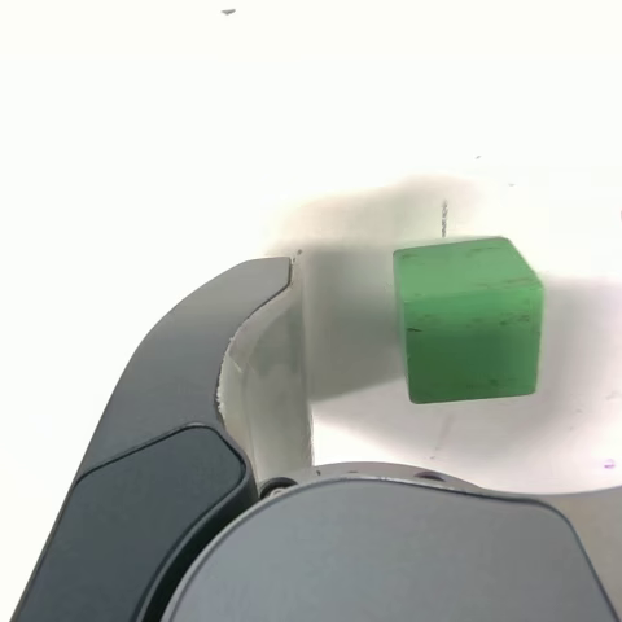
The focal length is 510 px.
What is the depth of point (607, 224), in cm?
17.4
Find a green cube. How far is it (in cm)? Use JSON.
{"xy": [468, 318], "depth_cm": 14.8}
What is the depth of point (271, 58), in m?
0.157
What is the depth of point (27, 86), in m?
0.166
